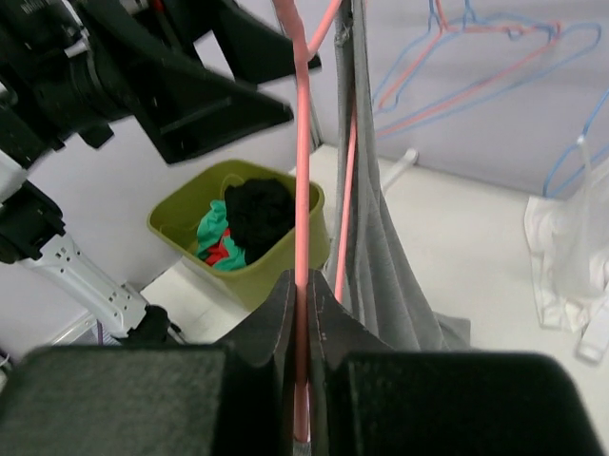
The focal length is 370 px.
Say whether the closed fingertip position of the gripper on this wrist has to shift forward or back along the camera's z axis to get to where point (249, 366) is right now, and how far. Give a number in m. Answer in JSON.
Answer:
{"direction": "back", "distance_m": 0.108}

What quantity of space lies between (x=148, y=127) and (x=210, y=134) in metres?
0.036

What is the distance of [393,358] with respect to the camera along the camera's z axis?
3.3cm

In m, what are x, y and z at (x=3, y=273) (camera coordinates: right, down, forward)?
(-0.614, 0.082, 0.746)

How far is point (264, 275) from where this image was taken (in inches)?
25.71

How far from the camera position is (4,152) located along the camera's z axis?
336 mm

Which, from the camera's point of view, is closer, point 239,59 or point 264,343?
point 264,343

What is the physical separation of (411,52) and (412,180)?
11.81 inches

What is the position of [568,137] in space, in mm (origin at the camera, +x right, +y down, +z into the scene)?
(508, -185, 710)

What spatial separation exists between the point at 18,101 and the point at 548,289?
29.63 inches

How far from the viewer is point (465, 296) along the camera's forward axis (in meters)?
0.666

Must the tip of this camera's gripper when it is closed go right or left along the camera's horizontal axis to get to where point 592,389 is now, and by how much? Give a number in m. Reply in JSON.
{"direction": "right", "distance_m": 0.400}

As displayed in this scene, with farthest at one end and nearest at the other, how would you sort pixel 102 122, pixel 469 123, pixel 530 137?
pixel 469 123, pixel 530 137, pixel 102 122

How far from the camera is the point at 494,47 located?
702 millimetres

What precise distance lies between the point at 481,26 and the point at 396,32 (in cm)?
19.0

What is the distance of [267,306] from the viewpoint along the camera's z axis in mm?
102

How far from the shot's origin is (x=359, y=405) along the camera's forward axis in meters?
0.031

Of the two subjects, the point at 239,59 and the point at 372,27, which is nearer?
the point at 239,59

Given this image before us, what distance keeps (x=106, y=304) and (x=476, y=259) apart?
664 mm

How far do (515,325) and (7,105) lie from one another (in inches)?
27.71

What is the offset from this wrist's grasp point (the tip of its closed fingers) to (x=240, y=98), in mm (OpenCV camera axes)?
(-37, -97, 68)

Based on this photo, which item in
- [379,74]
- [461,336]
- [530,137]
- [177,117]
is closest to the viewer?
[177,117]

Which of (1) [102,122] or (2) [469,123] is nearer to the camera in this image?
(1) [102,122]

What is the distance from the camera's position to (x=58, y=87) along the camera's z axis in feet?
0.895

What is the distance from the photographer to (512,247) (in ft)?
2.350

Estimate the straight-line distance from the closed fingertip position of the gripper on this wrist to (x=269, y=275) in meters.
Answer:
0.521

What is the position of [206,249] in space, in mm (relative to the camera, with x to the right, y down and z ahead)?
(-231, 38, 862)
